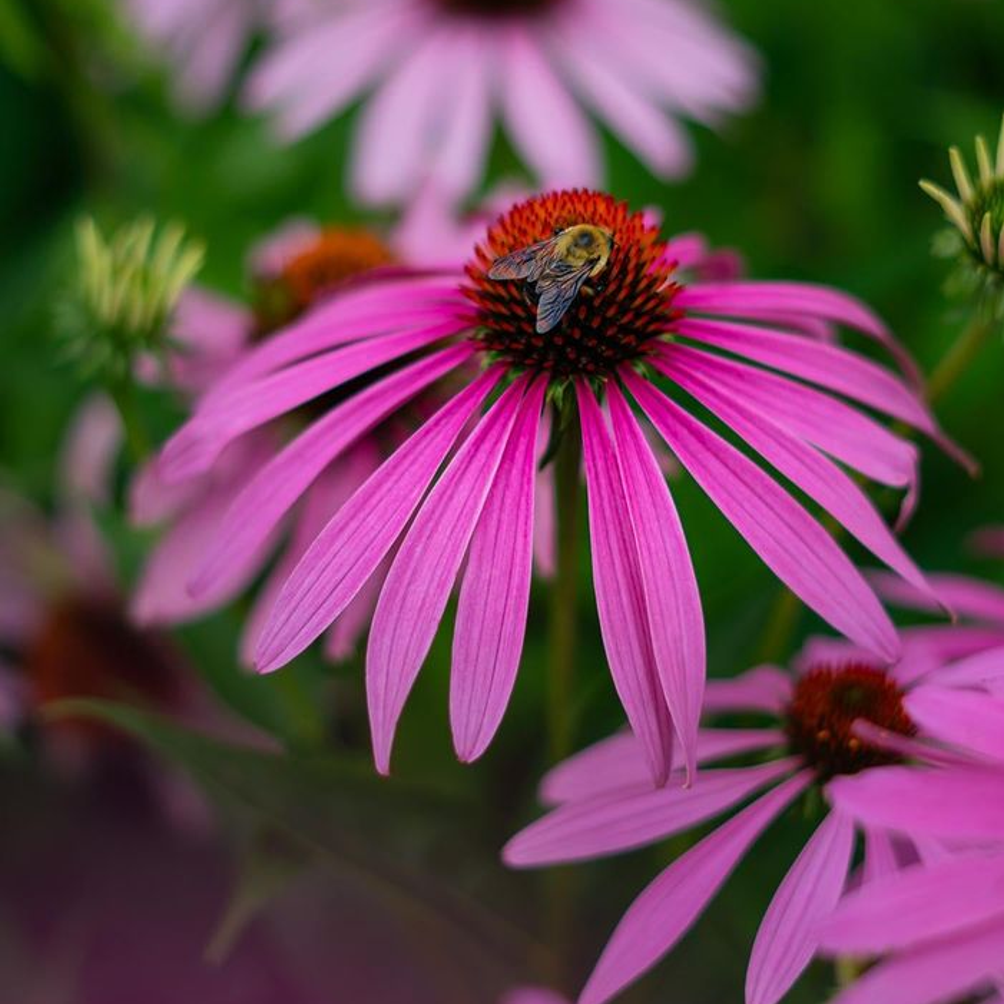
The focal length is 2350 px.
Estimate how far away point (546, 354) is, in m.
0.332
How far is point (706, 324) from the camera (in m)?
0.338
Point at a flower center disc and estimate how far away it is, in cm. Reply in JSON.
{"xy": [596, 304], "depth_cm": 32.9}
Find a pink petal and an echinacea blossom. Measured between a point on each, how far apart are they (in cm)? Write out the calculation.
Pink petal: at (620, 590), depth ≈ 29.9 cm
Echinacea blossom: at (494, 466), depth ≈ 31.2 cm
Gap across the image ≈ 2.3 cm
Depth gap = 31.2 - 29.9 = 1.3 cm
Total distance = √(gap across the image² + depth gap²) = √(2.3² + 1.3²) = 2.6 cm
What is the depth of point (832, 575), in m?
0.296
